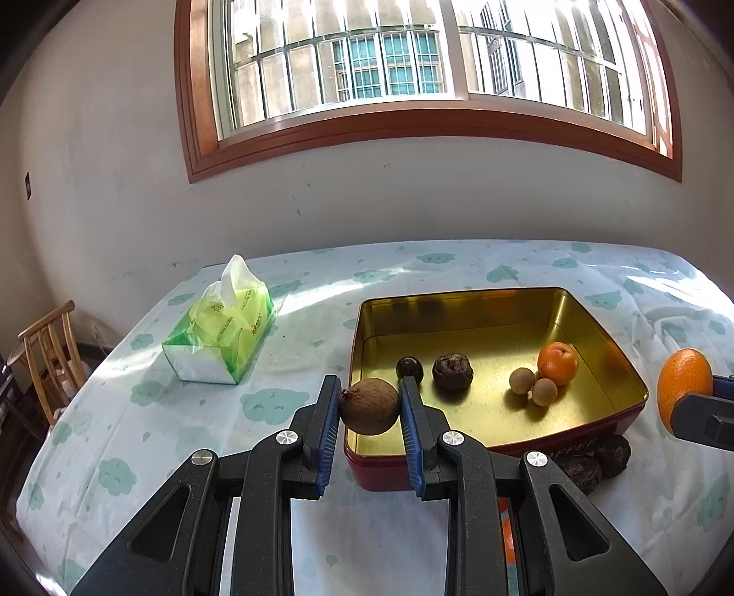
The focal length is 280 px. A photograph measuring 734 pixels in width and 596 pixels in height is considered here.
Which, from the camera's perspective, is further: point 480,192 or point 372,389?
point 480,192

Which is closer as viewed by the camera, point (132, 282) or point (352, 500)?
point (352, 500)

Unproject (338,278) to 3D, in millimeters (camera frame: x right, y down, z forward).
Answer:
(-49, -52, 454)

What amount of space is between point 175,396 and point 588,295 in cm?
56.7

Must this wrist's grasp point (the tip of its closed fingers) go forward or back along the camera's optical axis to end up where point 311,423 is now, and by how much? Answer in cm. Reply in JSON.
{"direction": "back", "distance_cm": 4.4}

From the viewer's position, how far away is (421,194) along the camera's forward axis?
0.61 metres

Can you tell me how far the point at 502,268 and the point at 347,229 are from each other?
39.8cm

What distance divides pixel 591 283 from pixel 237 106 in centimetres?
104.8

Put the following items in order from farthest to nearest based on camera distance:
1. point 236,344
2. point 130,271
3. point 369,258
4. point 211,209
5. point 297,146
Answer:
point 130,271 > point 211,209 > point 297,146 > point 369,258 > point 236,344

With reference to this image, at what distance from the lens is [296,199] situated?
25.77 inches

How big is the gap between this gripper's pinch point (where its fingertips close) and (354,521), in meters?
0.11

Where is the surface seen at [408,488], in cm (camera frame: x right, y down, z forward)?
(2.7, 12.0, 16.2)

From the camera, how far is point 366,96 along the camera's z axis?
2.177 ft

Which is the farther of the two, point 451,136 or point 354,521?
point 451,136

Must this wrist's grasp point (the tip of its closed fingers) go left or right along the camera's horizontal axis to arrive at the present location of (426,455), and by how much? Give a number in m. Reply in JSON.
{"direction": "right", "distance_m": 0.017}

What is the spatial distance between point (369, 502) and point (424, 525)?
0.04m

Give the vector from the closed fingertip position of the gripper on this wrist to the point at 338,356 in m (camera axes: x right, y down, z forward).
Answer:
(-0.031, 0.013, 0.160)

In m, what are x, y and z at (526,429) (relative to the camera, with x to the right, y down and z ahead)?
(0.128, 0.096, 0.187)

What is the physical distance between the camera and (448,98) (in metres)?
0.55

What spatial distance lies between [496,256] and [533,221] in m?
0.26

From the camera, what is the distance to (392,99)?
57.6 centimetres

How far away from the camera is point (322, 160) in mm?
595

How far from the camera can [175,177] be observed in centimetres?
63.9

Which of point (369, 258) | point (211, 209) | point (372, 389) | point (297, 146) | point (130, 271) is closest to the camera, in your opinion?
point (372, 389)

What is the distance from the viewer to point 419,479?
70 millimetres

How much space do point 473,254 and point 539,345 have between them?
0.26m

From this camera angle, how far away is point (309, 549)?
12.9 centimetres
